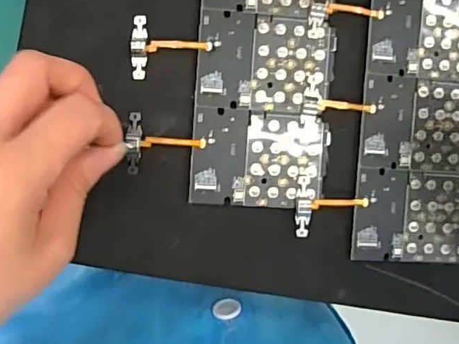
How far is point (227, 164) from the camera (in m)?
0.277
